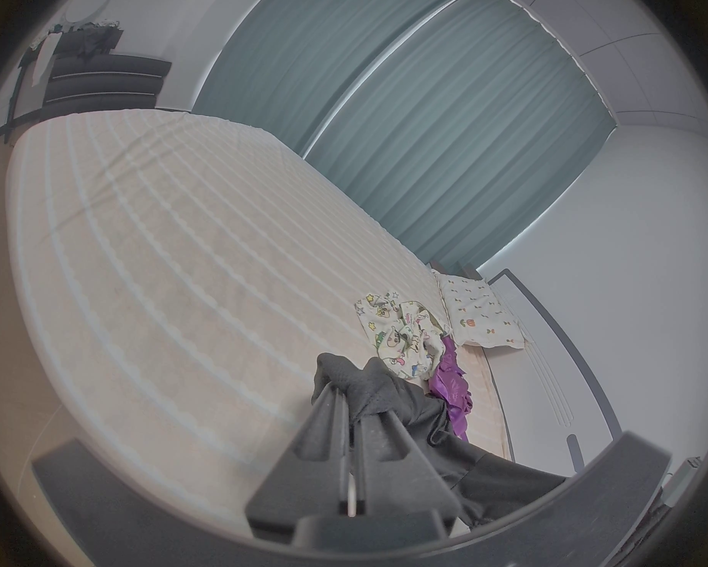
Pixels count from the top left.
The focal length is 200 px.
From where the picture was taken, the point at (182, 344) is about 21 cm away.
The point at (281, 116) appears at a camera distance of 133 cm.
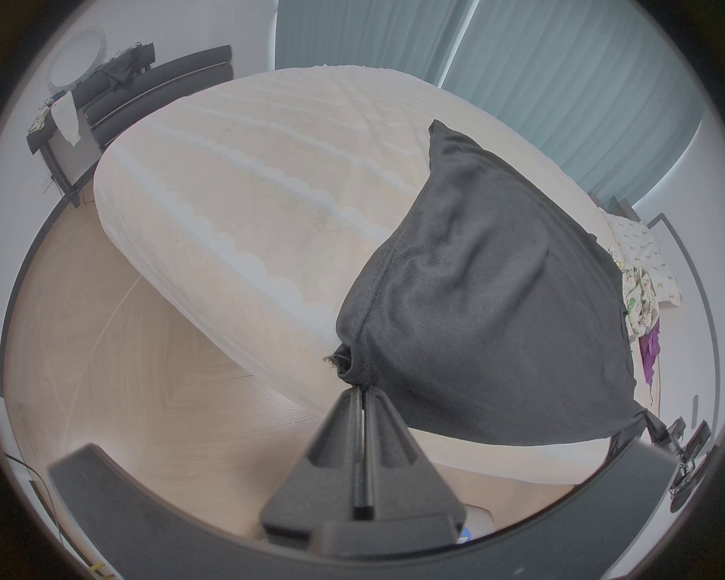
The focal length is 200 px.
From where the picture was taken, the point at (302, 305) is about 11 cm away.
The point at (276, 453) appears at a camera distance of 37 cm.
